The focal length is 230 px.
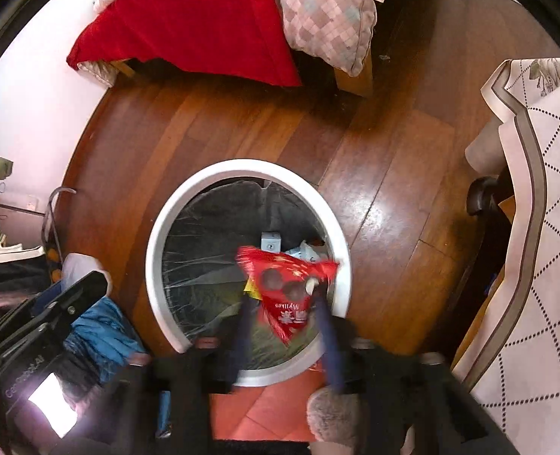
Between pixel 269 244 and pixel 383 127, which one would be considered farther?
pixel 383 127

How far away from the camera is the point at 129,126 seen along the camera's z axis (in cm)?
83.8

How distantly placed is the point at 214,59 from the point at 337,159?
1.399 ft

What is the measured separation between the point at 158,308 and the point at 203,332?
2.76 inches

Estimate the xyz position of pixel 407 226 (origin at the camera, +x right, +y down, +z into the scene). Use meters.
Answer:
(0.261, -0.005, 0.426)

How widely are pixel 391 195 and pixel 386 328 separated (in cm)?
27.7

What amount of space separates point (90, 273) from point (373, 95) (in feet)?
2.10

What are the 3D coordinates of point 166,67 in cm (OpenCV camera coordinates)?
(-56.1, -79.8, 84.5)

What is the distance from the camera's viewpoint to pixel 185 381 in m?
0.06

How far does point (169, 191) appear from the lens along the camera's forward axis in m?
0.66

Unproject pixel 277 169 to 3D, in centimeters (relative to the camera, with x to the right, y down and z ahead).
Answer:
(-0.3, -5.7, 22.5)

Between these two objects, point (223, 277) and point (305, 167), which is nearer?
point (223, 277)

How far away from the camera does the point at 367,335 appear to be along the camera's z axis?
41.5 centimetres

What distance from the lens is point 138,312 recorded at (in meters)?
0.63

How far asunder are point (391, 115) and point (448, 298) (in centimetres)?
43.7

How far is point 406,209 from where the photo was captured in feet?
1.42

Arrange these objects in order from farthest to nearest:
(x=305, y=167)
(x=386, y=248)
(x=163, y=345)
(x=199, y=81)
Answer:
(x=199, y=81), (x=163, y=345), (x=305, y=167), (x=386, y=248)

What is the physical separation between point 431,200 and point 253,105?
52.9cm

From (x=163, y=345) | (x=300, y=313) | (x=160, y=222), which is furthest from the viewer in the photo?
(x=163, y=345)

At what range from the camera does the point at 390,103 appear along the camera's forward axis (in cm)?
47.6

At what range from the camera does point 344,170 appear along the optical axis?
19.23 inches

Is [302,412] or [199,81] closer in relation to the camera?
[302,412]

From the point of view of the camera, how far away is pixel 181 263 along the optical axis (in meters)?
0.31
